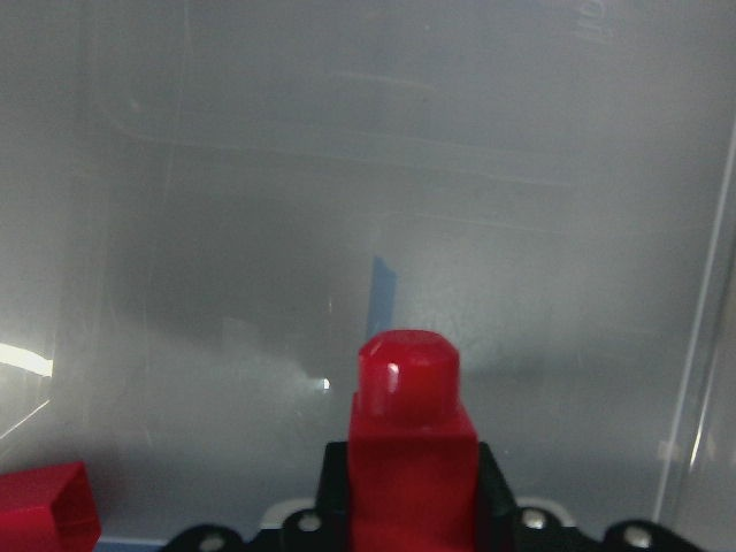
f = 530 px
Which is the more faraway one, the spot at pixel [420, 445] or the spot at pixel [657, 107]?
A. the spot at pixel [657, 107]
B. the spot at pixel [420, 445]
A
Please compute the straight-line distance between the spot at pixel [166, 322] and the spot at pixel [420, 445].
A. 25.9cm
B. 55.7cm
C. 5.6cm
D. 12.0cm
D
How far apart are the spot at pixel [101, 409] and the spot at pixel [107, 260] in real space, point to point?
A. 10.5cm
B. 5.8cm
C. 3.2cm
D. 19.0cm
B
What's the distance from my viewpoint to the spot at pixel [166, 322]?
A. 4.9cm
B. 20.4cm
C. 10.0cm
B
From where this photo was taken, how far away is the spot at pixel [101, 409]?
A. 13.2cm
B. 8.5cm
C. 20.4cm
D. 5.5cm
C
